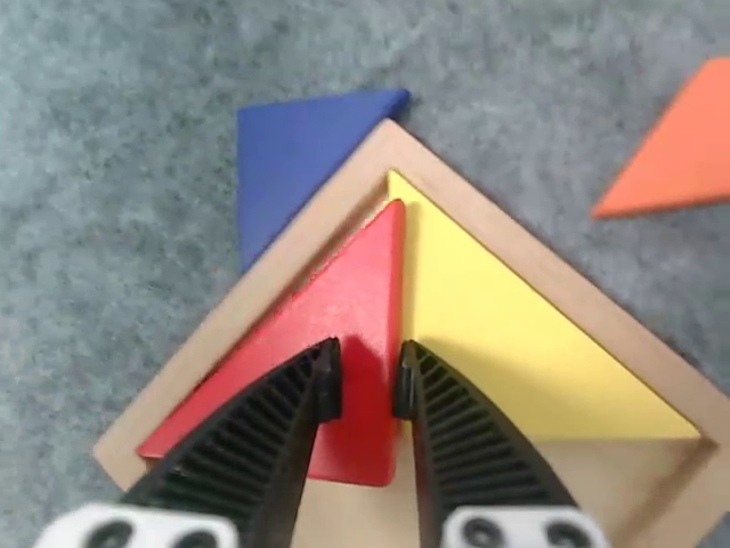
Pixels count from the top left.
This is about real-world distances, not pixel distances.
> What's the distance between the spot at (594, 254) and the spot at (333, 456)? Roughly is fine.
About 3 inches.
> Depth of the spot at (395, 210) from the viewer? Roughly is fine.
About 5 inches.
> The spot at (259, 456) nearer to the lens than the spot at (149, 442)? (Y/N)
Y.
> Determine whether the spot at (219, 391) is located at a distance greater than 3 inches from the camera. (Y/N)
Y.
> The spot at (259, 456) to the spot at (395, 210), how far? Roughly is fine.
About 3 inches.
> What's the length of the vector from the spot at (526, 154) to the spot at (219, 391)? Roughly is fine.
About 4 inches.
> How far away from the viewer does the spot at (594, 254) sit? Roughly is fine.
About 5 inches.
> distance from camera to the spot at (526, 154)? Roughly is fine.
About 5 inches.
